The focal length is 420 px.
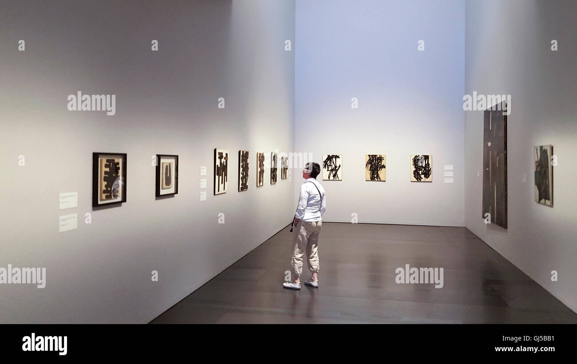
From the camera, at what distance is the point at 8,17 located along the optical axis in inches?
162

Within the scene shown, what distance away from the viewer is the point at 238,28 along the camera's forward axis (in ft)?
36.2

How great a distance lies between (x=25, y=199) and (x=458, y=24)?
18775 millimetres

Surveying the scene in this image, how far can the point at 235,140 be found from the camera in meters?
10.9

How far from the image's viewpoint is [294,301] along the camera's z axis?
801 cm

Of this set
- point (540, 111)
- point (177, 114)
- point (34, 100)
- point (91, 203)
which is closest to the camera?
point (34, 100)

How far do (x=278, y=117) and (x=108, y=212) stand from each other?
1125cm

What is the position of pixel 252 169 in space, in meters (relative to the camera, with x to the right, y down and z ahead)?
(-1.09, -0.38, 12.67)

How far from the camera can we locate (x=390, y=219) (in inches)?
752

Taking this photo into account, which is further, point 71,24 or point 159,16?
point 159,16

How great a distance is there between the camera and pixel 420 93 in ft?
61.5

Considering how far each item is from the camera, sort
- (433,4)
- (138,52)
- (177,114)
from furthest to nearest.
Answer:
(433,4) > (177,114) > (138,52)

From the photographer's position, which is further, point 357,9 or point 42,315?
point 357,9

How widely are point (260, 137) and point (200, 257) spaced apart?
566 cm

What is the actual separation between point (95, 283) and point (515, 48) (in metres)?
11.6

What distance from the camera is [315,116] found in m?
19.7

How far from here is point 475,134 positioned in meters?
16.4

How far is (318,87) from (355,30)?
3.06 m

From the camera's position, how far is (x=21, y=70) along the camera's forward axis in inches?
169

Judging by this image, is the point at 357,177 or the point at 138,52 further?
the point at 357,177

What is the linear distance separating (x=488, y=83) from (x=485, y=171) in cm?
305

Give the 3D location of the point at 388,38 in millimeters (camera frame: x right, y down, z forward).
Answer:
(4563, -6564, 19016)
